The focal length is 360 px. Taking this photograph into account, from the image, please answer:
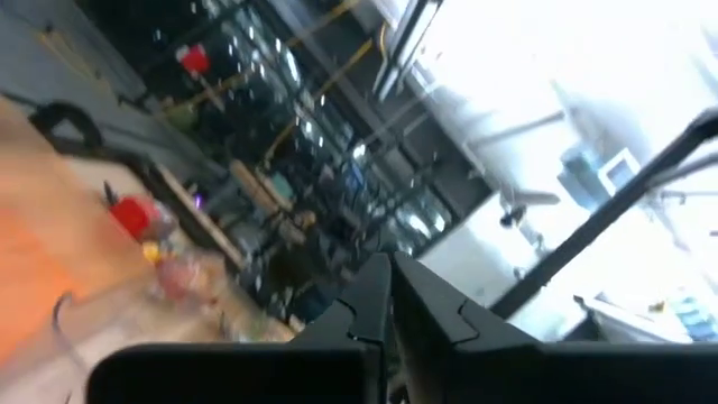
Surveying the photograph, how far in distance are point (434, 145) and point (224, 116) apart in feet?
8.320

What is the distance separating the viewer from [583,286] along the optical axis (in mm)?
3505

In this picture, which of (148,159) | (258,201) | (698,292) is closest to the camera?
(148,159)

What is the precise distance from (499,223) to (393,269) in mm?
4385

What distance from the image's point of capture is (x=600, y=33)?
2.177 m

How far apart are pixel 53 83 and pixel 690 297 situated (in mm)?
5398

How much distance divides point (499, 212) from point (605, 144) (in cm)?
162.3

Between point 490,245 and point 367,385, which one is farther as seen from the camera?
point 490,245

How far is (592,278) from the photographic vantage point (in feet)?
11.464

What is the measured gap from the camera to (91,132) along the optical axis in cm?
59.0

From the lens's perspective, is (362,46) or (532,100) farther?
(362,46)

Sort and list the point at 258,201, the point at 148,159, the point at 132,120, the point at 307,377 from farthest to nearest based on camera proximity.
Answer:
the point at 132,120 → the point at 258,201 → the point at 148,159 → the point at 307,377

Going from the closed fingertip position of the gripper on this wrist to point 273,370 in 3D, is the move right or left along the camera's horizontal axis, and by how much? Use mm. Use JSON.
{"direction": "left", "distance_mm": 19}

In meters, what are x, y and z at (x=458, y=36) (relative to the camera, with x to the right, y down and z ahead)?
(0.871, -1.514, 3.243)

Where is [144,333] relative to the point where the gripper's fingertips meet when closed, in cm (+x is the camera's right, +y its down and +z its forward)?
(-25.7, 12.7, 30.0)

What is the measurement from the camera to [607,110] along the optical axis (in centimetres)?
254.1

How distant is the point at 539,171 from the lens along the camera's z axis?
371.0cm

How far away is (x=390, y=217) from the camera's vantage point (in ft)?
13.882

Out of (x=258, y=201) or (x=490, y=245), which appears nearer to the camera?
(x=258, y=201)

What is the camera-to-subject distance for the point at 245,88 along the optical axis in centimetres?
438.4

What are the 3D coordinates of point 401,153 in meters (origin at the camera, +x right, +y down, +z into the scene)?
(0.471, -0.616, 4.302)

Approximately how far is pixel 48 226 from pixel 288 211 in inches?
74.03

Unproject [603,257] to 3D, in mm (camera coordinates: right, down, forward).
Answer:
(2178, 470, 3243)

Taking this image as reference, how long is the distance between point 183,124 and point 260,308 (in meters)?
4.271

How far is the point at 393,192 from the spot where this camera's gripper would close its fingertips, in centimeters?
415.2

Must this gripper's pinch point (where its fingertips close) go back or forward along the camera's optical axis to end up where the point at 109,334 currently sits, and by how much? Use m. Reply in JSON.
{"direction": "forward", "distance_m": 0.255}

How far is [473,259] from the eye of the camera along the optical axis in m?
4.138
